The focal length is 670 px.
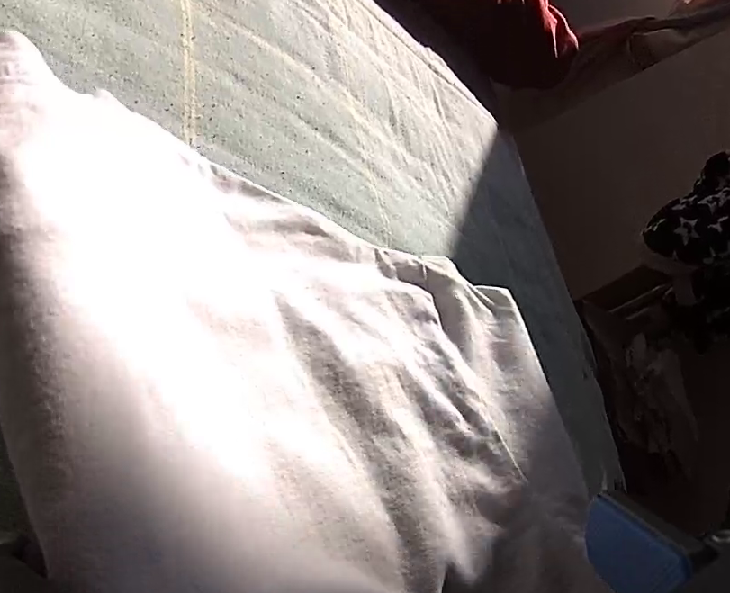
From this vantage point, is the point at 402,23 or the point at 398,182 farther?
the point at 402,23

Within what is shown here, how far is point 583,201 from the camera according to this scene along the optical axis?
1.77 metres

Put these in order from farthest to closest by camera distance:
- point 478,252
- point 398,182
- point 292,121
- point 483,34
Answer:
1. point 483,34
2. point 478,252
3. point 398,182
4. point 292,121

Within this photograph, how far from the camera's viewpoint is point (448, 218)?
549mm

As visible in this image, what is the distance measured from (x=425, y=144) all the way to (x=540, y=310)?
0.653 ft

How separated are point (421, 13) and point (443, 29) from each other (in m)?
0.06

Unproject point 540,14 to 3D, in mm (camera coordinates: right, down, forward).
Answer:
(251, -409, 889)

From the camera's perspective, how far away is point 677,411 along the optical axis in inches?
47.13

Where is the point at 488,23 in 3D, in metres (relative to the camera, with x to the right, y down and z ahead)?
(0.163, -0.366, 0.839)

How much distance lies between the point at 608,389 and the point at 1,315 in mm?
1184

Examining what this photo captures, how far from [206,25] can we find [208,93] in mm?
61

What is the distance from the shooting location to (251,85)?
38.1 cm

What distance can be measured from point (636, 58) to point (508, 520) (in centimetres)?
197.9

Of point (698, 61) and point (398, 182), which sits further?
point (698, 61)

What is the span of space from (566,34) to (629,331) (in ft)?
2.26

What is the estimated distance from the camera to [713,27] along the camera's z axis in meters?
1.71

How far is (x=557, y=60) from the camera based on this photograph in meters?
0.94

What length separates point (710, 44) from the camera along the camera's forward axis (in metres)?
1.69

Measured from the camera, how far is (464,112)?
73.2cm

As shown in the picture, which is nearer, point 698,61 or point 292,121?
point 292,121

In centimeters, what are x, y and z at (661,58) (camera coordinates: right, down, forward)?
(88.0, -72.5, 179.0)

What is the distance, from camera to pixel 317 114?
0.43 metres

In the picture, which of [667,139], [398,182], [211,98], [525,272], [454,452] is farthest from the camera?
[667,139]
